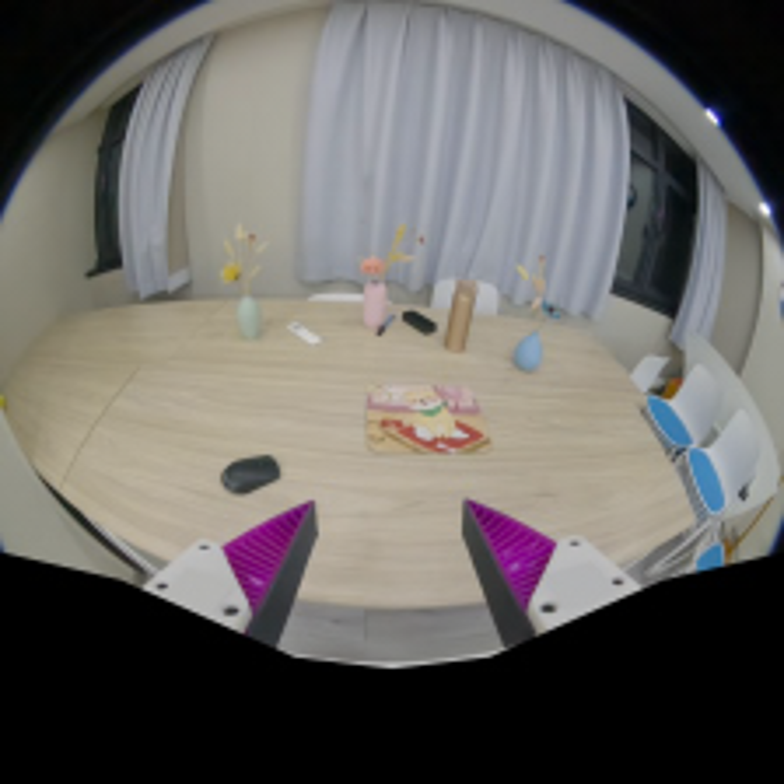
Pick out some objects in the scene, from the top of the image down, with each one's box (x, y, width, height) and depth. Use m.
1. yellow flower: [220, 262, 22, 22], 0.709 m
2. brown cylindrical bottle: [444, 280, 32, 74], 0.792 m
3. white chair: [430, 280, 70, 35], 1.490 m
4. pink vase: [364, 280, 24, 49], 0.875 m
5. green vase: [238, 298, 24, 42], 0.802 m
6. blue vase: [514, 332, 28, 39], 0.815 m
7. white chair: [630, 354, 38, 38], 1.223 m
8. colorful cartoon placemat: [368, 385, 122, 70], 0.654 m
9. black computer mouse: [220, 455, 60, 39], 0.465 m

